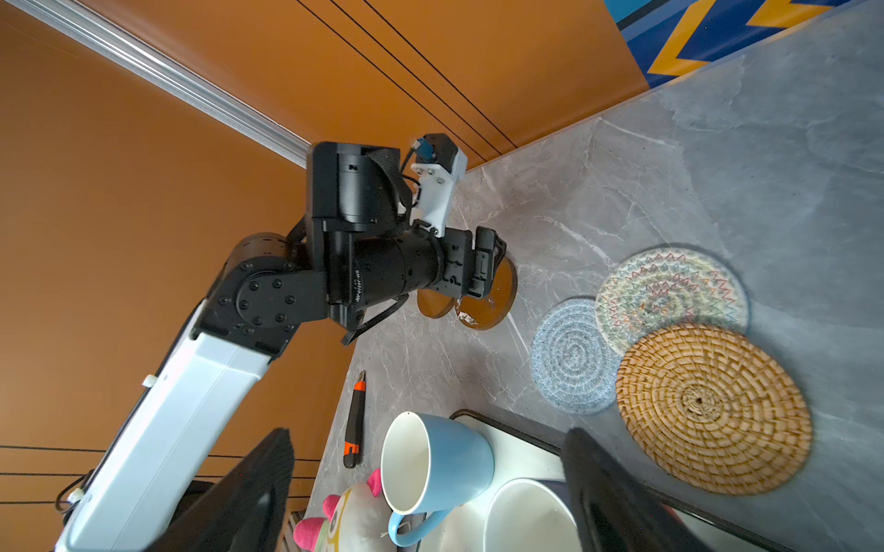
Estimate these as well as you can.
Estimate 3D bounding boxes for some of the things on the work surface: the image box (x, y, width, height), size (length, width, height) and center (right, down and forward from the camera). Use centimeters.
brown wooden coaster: [616, 324, 196, 171]; [10.2, 10.1, 1.6]; [19.1, 8.8, 23.8] cm

